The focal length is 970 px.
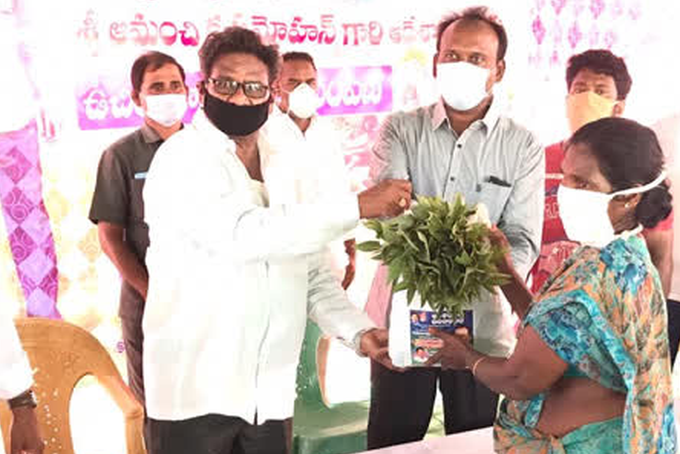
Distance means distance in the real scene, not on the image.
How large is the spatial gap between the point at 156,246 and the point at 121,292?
0.24m

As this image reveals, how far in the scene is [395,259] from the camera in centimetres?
254

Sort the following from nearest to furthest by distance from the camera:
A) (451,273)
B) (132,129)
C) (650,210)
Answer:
(650,210) < (451,273) < (132,129)

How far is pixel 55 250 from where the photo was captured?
2.91 meters

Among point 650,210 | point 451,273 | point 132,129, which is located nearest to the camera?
point 650,210

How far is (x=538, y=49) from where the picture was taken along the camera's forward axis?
11.4ft

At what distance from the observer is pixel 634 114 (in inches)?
145

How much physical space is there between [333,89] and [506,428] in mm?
1395

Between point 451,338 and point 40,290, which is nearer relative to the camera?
point 451,338

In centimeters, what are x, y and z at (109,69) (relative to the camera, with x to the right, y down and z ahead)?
(-66, -45, 286)

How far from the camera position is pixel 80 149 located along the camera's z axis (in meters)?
2.88

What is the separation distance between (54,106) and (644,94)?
2164 mm

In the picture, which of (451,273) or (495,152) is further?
(495,152)

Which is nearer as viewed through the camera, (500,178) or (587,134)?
(587,134)

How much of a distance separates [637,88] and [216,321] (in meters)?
1.91

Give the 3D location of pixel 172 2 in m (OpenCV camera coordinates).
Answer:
(-0.49, -0.66, 2.90)

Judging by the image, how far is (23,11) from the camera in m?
2.77

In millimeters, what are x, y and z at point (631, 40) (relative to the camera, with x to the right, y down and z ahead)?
(1118, -714, 3651)

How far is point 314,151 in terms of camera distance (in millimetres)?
3108

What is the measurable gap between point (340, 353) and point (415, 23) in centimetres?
117

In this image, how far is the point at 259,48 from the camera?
2837 mm

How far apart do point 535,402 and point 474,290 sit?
0.44 meters

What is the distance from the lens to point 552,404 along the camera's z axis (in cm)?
209
